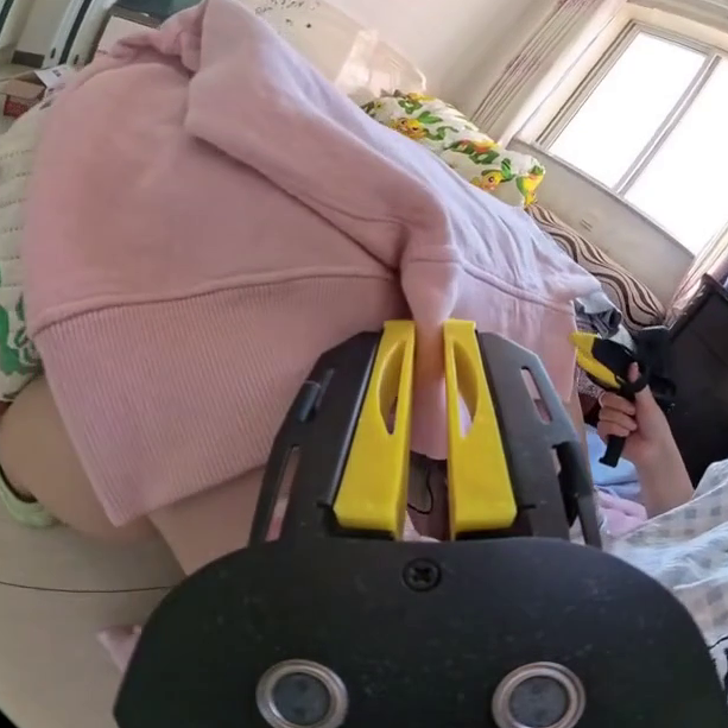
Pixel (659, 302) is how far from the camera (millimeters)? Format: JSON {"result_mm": 1286}
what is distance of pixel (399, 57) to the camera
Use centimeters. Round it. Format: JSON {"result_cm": 204}
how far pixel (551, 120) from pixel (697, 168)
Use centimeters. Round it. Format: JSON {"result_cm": 131}
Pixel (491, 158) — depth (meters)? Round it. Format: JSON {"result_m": 1.50}
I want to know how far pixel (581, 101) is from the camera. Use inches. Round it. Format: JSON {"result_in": 70}
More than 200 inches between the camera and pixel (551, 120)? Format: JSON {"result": false}
